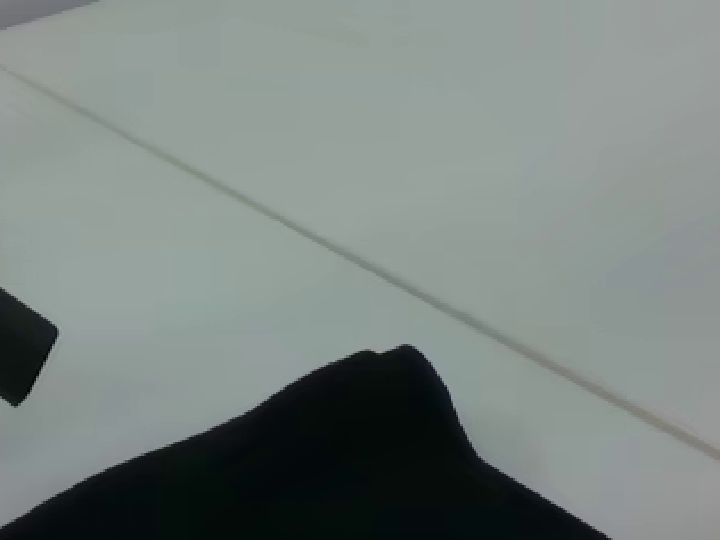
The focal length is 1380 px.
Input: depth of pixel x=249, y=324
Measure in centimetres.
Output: 52.0 cm
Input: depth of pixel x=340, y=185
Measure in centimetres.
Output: 62.1 cm
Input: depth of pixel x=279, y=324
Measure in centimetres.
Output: 52.0 cm
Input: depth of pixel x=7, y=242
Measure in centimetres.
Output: 58.7 cm
